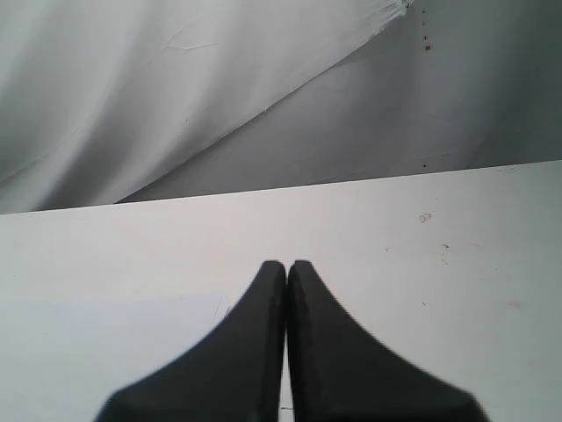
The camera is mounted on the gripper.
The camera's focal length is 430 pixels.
Which one is deeper in the image, pixel <304, 170> or pixel <258, 200>? Answer: Pixel <304, 170>
Which one is deeper in the image, pixel <88, 369> or pixel <260, 168>? Answer: Pixel <260, 168>
distance from camera to pixel <28, 200>? Answer: About 113.9 centimeters
Measure how far pixel <260, 168> and pixel <103, 156> are from each other. Answer: About 38.3 centimeters
How far does the camera sit from pixel <84, 139>? Answer: About 101.8 centimeters
